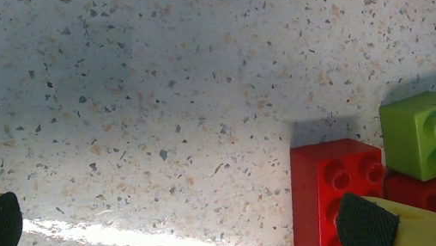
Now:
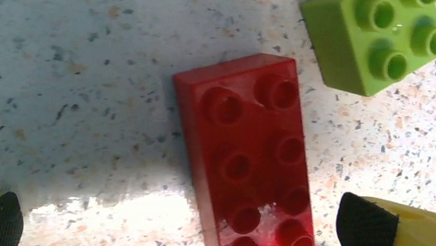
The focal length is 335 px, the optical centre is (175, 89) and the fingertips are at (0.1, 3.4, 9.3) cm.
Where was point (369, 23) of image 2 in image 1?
[433, 133]
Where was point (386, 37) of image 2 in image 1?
out of view
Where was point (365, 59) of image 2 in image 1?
[426, 155]
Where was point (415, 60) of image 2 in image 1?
out of view
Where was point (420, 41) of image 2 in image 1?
out of view
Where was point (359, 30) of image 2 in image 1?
[424, 136]
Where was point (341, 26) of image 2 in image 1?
[411, 130]
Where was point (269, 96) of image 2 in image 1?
[365, 173]
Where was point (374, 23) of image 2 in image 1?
out of view
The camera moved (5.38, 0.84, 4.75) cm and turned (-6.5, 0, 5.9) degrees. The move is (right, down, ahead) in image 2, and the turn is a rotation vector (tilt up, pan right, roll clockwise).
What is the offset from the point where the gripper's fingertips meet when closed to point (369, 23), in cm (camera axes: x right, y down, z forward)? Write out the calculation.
Same point in image 1: (433, 133)
Lens distortion: small
Without the rotation = (433, 133) rotated by (6.5, 0, -5.9) degrees = (433, 68)
Shift in x = 433 − 369 = 64 px
Pixels from centre = 433 − 175 = 258 px
Depth = (focal length × move right − pixels from centre × move ahead) / shift = (335 × 5.38 − 258 × 4.75) / 64 = (1802.3 − 1225.5) / 64 = 576.8 / 64 = 9.0 cm
Right of the camera = (x − centre x) × depth / focal length = (369 − 175) × 9.0 / 335 = 5.2 cm
Down from the camera = (y − centre y) × depth / focal length = (23 − 89) × 9.0 / 335 = -1.8 cm
From the fingertips = (right, down, depth) − fingertips = (5.2, -1.8, 9.0) − (0.1, 3.4, 9.3) = (5.1, -5.2, -0.3) cm
If I closed now, would that point be between the fingertips? no
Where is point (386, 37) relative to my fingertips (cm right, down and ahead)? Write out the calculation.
Same point in image 1: out of view, so can't triangulate
Estimated depth ≈ 9.8 cm
Right of the camera = (x − centre x) × depth / focal length = (386 − 175) × 9.8 / 335 = 6.2 cm
Down from the camera = (y − centre y) × depth / focal length = (37 − 89) × 9.8 / 335 = -1.5 cm
From the fingertips = (right, down, depth) − fingertips = (6.2, -1.5, 9.8) − (0.1, 3.4, 9.3) = (6.1, -4.9, 0.5) cm
If I closed now, would that point be between the fingertips? no
